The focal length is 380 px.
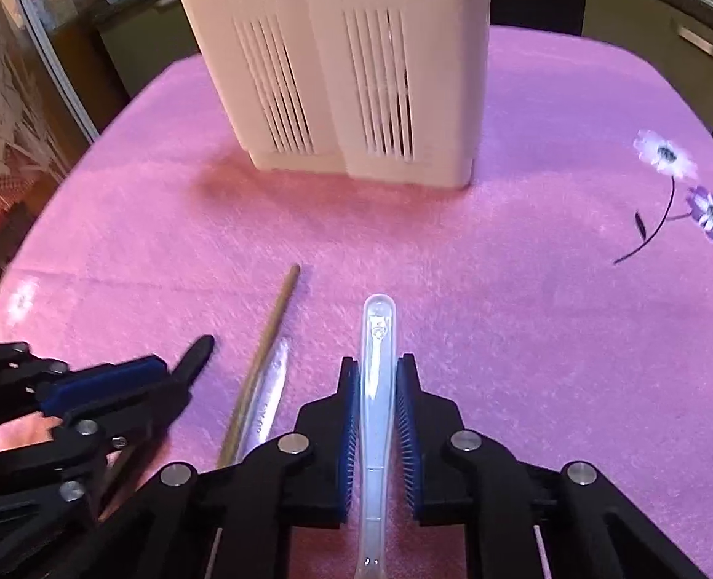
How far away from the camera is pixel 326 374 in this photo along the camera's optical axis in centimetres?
14.5

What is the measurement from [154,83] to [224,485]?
0.466 m

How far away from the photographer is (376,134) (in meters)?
0.170

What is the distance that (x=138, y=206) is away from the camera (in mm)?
226

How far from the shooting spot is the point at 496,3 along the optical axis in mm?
852

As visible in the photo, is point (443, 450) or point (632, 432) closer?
point (443, 450)

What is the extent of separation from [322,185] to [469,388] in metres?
0.133

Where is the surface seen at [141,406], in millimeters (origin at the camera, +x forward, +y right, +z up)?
(121, -81, -44)

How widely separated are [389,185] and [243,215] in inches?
3.22

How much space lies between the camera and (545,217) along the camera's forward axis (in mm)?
170

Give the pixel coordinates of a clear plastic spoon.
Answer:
(378, 329)

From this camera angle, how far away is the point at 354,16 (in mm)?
119

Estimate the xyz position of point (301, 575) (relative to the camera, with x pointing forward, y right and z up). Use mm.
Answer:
(104, -20, -100)

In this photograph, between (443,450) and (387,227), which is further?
(387,227)

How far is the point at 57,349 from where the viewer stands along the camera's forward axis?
17.2cm

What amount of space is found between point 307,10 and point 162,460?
19.4 cm

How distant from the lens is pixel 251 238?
0.191 meters
